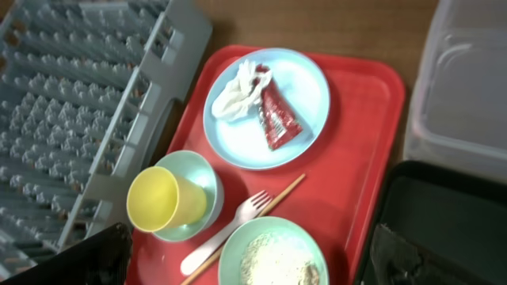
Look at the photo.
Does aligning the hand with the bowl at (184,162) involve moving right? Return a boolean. false
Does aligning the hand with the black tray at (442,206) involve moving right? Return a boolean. true
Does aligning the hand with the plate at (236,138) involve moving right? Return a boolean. false
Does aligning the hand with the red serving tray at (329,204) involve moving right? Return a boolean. true
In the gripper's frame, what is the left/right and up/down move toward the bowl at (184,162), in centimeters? left: 9.7 and down: 10.7
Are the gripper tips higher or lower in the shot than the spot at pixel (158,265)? higher
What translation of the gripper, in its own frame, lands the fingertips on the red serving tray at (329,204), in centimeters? right: 9.4, down: 12.7 and forward: 18.0
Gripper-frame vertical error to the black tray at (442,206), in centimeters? down: 10.4
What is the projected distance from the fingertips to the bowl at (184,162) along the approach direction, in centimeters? 24.8
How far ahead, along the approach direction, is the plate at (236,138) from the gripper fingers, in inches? 10.8
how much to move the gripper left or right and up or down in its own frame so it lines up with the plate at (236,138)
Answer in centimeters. left: 2.3 and down: 8.2
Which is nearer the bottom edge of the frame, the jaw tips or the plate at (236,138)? the jaw tips
